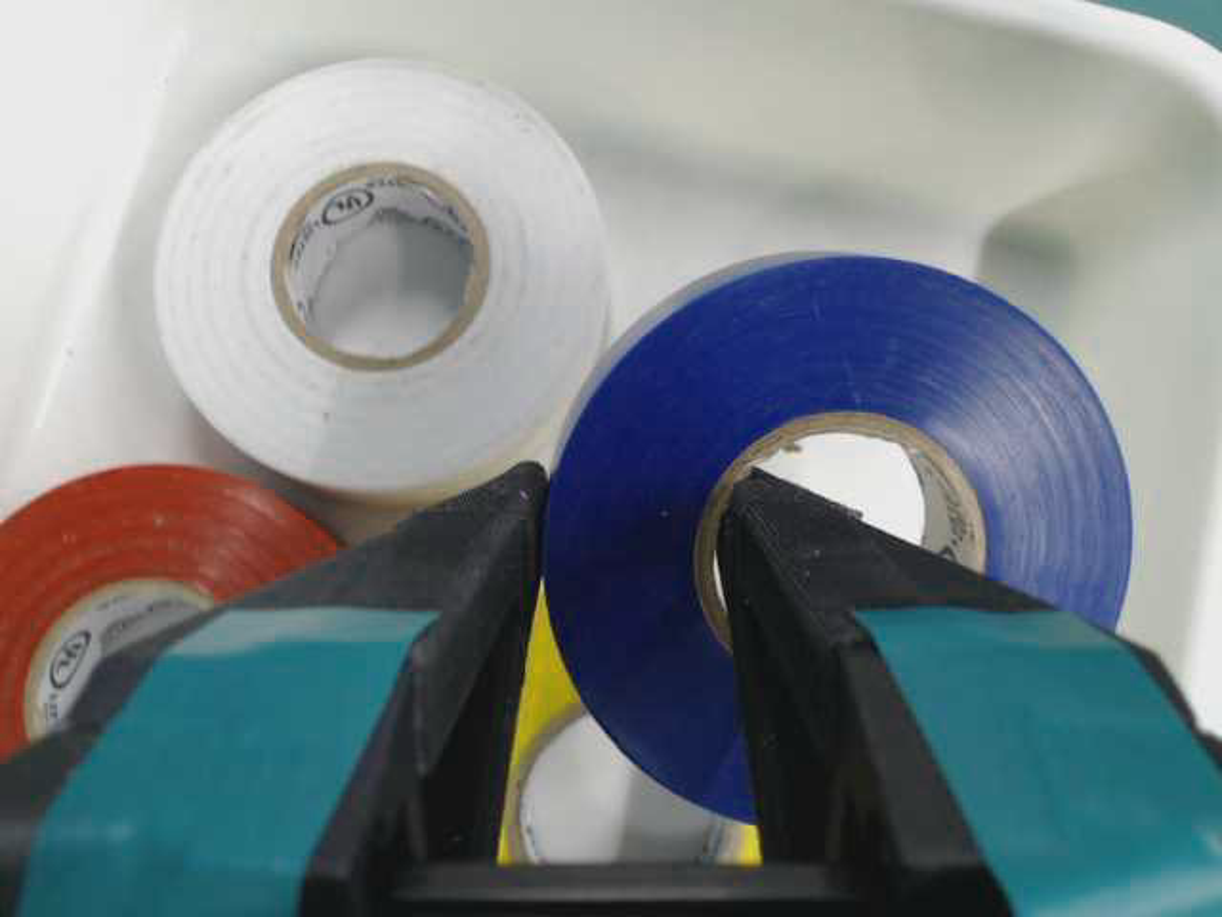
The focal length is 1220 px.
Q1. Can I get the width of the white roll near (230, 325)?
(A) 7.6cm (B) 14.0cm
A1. (A)

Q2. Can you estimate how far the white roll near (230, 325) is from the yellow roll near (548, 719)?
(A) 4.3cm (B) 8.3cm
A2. (B)

